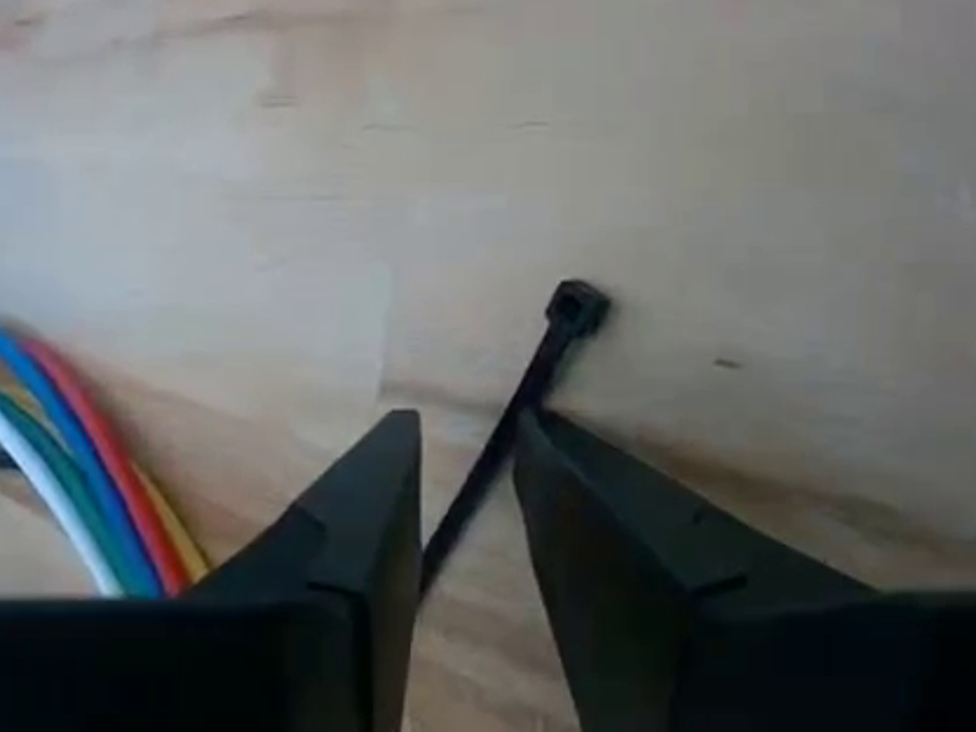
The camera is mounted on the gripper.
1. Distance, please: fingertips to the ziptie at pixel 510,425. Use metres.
about 0.018 metres
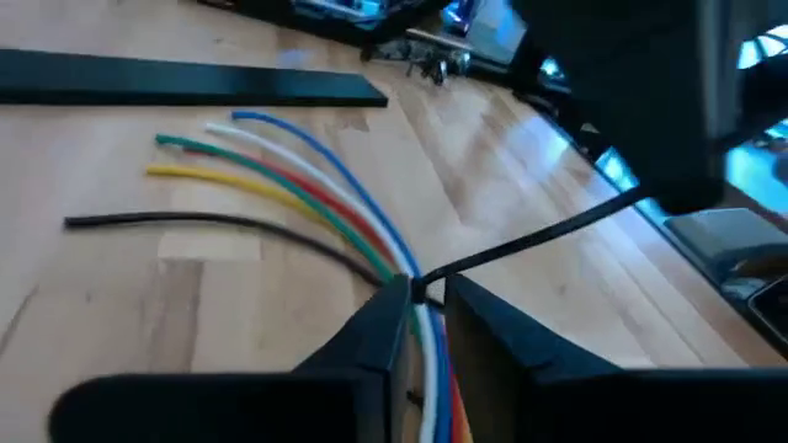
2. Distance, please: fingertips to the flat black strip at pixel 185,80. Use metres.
about 0.273 metres
